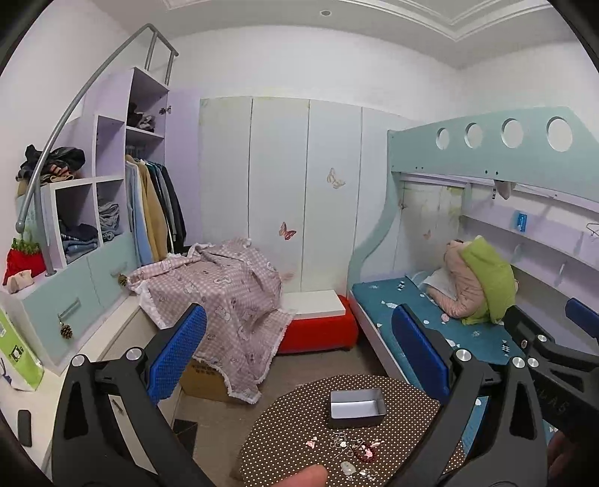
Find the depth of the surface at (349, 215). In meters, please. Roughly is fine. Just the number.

1.68

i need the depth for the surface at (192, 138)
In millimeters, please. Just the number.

1313

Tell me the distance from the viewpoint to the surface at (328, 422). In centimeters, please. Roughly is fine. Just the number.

44

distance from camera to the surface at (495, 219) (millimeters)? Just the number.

1389

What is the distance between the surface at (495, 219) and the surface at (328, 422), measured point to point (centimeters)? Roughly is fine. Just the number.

193

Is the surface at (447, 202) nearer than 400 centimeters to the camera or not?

yes

